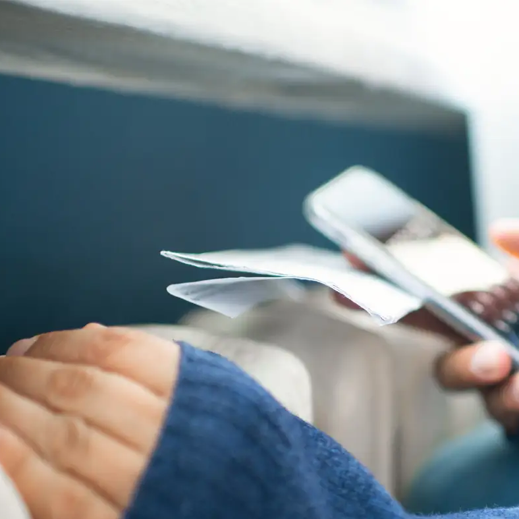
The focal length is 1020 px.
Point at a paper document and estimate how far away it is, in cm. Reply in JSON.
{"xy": [288, 271], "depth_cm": 48.6}
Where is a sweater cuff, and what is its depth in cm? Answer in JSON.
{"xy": [193, 503], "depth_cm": 38.0}
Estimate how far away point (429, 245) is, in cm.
64.9
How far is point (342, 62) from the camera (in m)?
0.680
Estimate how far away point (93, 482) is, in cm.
38.4
